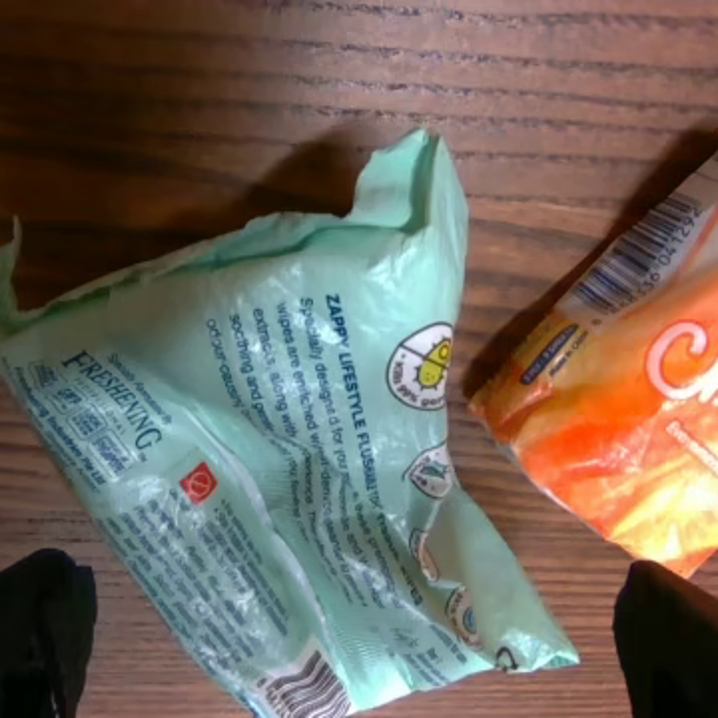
The depth of the teal packet is 8.8 cm.
In the wrist camera view, aligning the jaws with the teal packet takes a move of 1.5 cm to the left and 3.1 cm up.
